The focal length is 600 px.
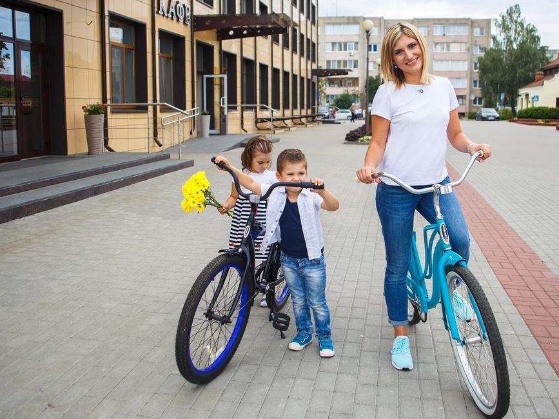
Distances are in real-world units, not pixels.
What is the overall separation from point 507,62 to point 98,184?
74.7 meters

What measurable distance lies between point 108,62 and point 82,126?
6.77ft

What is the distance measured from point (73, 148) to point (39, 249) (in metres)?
7.78

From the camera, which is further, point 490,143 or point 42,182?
point 490,143

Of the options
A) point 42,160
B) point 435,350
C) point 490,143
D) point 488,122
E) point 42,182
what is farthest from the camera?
point 488,122

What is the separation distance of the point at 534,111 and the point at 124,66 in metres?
49.8

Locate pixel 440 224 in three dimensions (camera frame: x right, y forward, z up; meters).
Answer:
(0.87, 3.27, -0.08)

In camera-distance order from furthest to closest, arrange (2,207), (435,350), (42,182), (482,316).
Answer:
(42,182)
(2,207)
(435,350)
(482,316)

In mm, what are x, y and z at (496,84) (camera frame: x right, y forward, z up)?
(27505, 75952, 15922)

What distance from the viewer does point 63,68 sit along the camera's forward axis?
517 inches

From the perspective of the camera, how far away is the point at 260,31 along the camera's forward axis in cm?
2422

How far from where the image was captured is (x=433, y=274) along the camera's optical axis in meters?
3.49

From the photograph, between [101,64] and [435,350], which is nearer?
[435,350]

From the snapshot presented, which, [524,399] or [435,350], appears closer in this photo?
[524,399]

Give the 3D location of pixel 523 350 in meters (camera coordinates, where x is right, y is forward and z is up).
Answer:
(1.54, 3.86, -0.90)

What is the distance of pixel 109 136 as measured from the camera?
15083 mm

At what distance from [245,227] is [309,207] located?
59cm

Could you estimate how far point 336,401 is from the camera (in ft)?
10.5

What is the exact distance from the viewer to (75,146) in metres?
13.7

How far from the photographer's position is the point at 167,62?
2043cm

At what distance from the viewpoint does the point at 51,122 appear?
1335 cm

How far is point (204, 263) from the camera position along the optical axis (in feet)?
19.6

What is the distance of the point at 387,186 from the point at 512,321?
1676mm
